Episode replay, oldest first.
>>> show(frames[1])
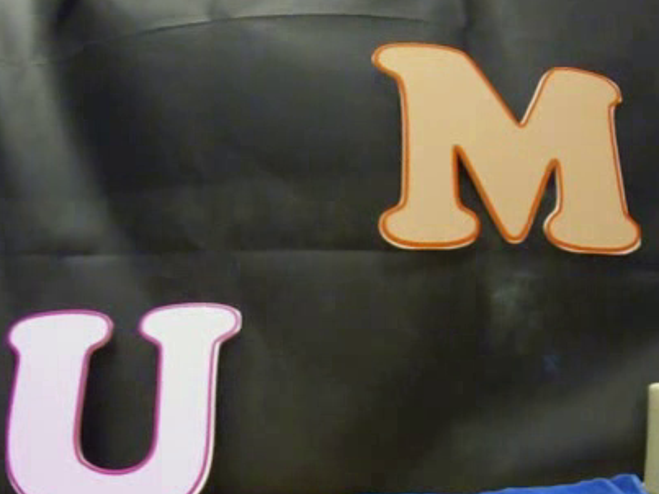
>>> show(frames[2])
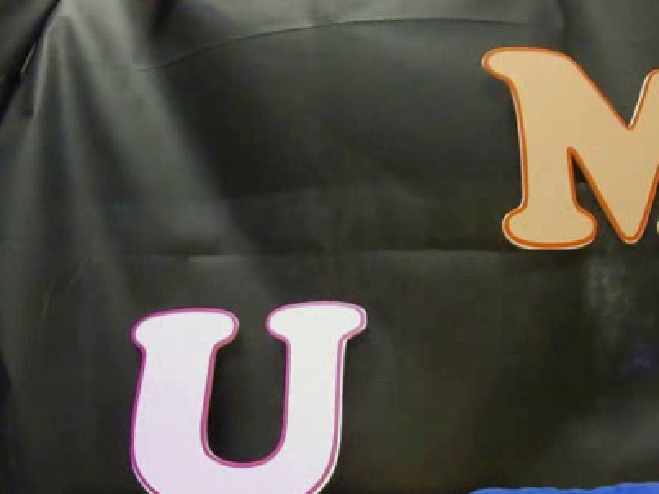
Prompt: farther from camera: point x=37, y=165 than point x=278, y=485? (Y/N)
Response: Y.

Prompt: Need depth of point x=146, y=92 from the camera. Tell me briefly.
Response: Looks like 761 mm.

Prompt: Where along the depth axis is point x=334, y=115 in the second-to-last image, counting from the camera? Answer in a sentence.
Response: The depth is 662 mm.

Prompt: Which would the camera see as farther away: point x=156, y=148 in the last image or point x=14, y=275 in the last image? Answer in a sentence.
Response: Point x=156, y=148 in the last image sits farther back.

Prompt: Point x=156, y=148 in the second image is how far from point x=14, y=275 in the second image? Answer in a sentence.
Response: I get 281 mm.

